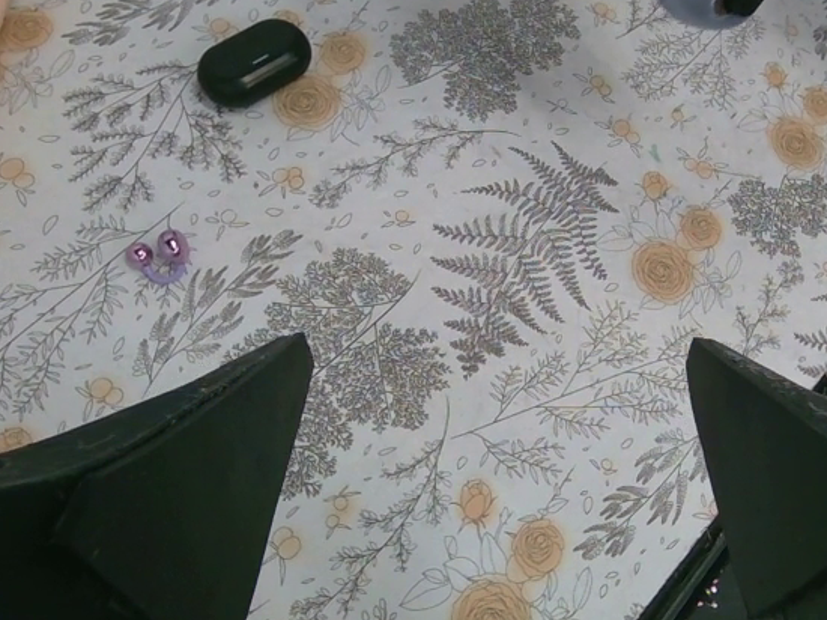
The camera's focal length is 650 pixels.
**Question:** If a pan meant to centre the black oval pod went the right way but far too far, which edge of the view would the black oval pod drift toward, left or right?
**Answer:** right

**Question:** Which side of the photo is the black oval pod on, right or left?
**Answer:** left

